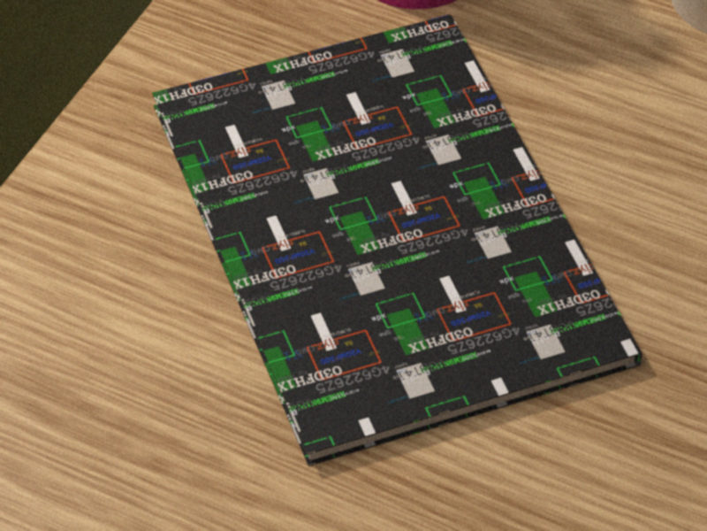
* **depth separation the spot at pixel (191, 515) to the spot at pixel (444, 73) (cm):** 14.4
* **real distance the spot at pixel (349, 292) to the book at (390, 238) (cm):** 3.5
* **the book at (390, 238) depth (cm):** 100.6
* **the spot at pixel (295, 352) range from camera (cm):** 96.6
* **the spot at pixel (450, 53) range from camera (cm):** 107.8
* **distance from camera to the spot at pixel (362, 502) (cm):** 92.9
* **the spot at pixel (450, 53) to the spot at pixel (444, 73) straight line (cm):** 1.3
